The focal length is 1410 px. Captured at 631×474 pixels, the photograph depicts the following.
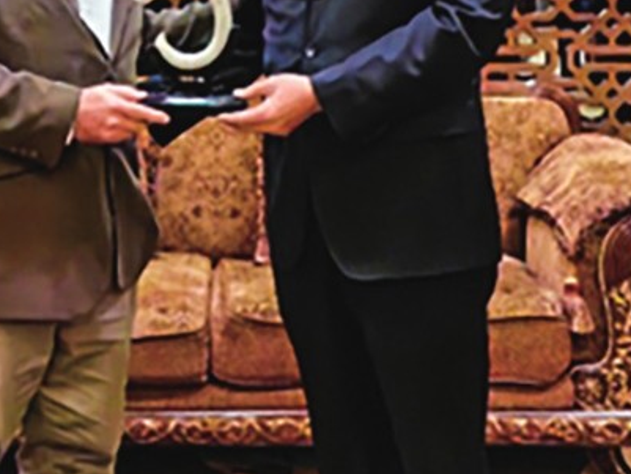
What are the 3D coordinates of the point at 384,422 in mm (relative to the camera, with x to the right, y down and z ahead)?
(103, 279, 2143)

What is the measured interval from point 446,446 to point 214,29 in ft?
2.34

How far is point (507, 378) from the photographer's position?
3.35m

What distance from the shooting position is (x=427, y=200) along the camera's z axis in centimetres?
197

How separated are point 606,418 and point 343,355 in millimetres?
1453

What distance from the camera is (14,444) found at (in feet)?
11.2

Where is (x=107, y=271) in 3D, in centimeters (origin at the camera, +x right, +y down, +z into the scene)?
(-32, 5, 213)

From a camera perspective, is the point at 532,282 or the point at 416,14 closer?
the point at 416,14

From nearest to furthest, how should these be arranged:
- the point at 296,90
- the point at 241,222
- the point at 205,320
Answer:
the point at 296,90, the point at 205,320, the point at 241,222

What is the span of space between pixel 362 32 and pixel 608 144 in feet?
6.56

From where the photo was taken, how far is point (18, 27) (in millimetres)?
2018

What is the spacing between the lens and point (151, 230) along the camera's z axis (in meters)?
2.22

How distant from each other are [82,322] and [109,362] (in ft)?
0.31

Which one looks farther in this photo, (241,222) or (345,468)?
(241,222)

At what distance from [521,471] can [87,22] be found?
1913mm

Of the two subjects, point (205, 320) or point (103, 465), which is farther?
point (205, 320)

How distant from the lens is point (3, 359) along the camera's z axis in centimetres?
206

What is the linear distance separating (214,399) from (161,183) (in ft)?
2.66

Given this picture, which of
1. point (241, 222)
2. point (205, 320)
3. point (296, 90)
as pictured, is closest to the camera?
point (296, 90)

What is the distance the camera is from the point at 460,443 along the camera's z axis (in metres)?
2.04

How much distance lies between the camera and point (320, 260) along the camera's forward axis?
2056 mm

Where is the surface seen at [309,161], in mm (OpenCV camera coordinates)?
(-10, -108, 2006)

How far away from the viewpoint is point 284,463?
3557 mm
